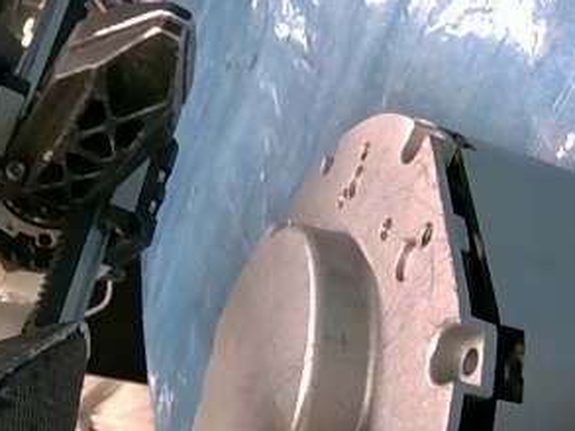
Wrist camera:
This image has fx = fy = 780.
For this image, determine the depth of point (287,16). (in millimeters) Approx. 309 mm.
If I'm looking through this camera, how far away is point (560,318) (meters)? Approx. 0.088 m.
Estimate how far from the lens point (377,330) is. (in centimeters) Approx. 9.7 cm.
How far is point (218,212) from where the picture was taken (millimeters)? Approx. 339 mm.
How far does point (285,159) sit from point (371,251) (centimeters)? Approx. 16.7 cm.
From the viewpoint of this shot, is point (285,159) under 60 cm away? Yep.
